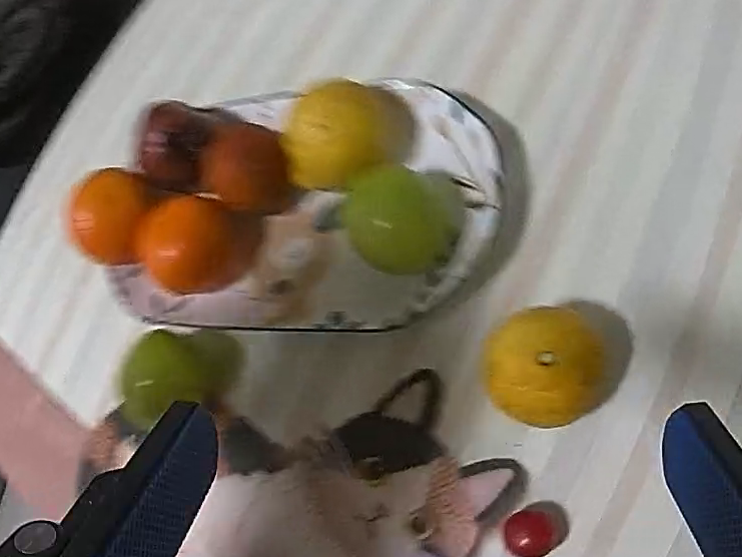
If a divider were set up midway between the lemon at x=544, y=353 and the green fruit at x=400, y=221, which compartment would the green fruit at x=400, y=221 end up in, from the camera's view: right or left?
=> left
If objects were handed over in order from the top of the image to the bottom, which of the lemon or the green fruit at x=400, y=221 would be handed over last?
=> the lemon
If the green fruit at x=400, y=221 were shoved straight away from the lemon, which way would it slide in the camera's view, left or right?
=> left
